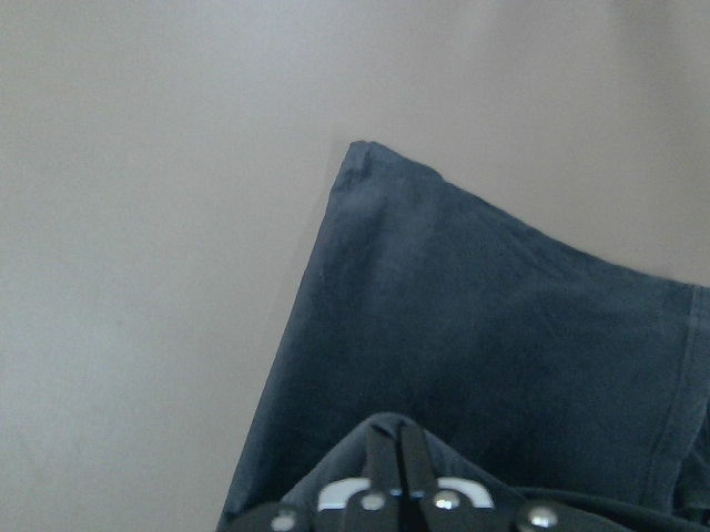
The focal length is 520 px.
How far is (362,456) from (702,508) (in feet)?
0.64

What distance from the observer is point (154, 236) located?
254 mm

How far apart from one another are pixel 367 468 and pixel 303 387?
4.08 inches

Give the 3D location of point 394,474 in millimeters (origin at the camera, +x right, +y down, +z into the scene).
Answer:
(9, 46, 116)

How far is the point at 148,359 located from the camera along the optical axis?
237 mm

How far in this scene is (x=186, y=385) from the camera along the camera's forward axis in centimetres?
23.4

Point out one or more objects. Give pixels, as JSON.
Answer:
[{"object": "flat cloth", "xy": [478, 323]}]

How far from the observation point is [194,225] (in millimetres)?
259

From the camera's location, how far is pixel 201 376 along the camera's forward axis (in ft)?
0.77

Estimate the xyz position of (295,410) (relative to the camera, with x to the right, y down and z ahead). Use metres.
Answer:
(-0.025, 0.059, 0.215)

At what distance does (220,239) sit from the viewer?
0.847 feet

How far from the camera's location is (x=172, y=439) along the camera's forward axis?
226mm

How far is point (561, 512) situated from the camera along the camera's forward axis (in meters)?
0.09

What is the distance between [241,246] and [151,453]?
4.05 inches

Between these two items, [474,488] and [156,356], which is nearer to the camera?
[474,488]

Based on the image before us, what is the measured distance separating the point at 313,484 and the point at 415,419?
0.10 meters
